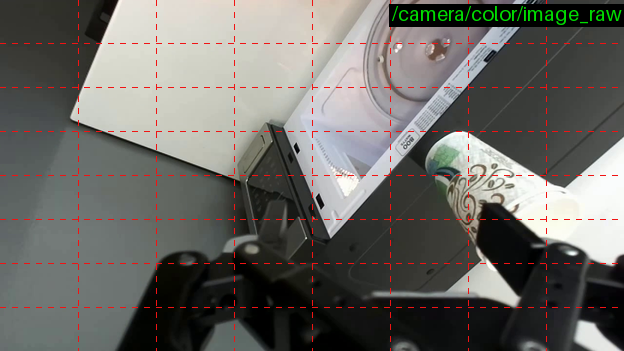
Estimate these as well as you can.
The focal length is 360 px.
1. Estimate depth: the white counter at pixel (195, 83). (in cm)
57.1 cm
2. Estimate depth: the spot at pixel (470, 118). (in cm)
37.1 cm
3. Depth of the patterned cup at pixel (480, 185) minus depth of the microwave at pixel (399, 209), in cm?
-11.5 cm
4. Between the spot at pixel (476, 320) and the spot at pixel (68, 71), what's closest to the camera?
The spot at pixel (476, 320)
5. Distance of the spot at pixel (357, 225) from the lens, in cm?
41.9 cm
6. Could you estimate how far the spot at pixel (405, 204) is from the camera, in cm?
42.1 cm
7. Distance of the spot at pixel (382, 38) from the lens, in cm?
55.2 cm
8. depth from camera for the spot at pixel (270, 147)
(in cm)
57.8 cm
